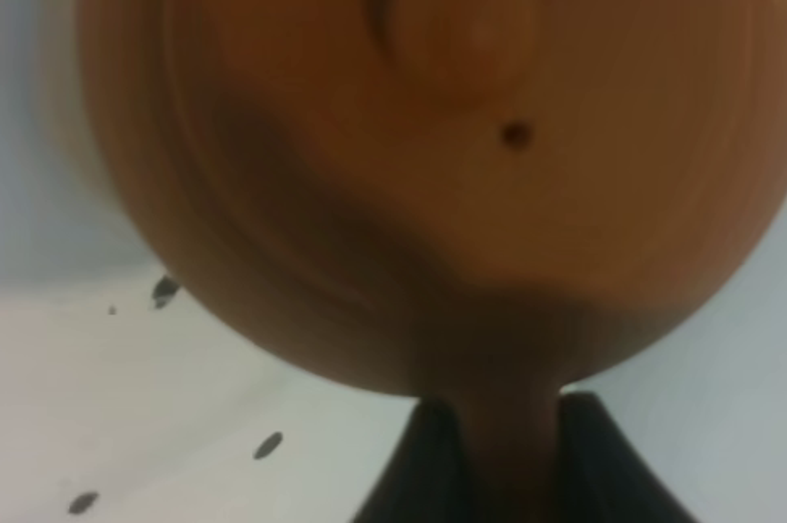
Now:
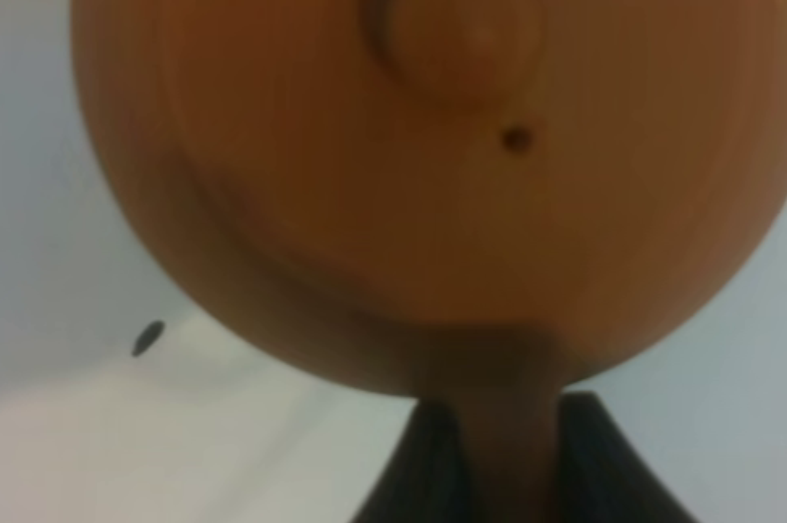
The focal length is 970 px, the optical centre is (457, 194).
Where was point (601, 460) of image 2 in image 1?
on the gripper
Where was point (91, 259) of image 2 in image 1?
out of view
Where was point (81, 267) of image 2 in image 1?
out of view
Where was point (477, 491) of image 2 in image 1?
on the gripper
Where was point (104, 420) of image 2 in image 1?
out of view
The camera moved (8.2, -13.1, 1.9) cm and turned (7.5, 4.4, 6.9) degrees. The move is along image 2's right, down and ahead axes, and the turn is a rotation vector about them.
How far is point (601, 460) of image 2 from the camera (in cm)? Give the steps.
Same point in image 1: it moves with the camera, so can't triangulate
Depth by eye ≈ 9.7 cm
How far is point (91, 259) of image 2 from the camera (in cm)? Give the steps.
Same point in image 1: out of view, so can't triangulate
Depth by eye ≈ 21.7 cm
